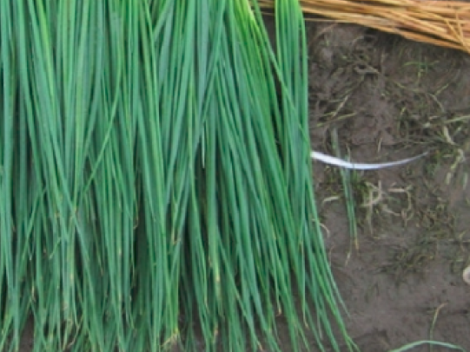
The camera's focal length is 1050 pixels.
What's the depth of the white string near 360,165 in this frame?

From the lens, the white string near 360,165 is about 110.5 cm away.

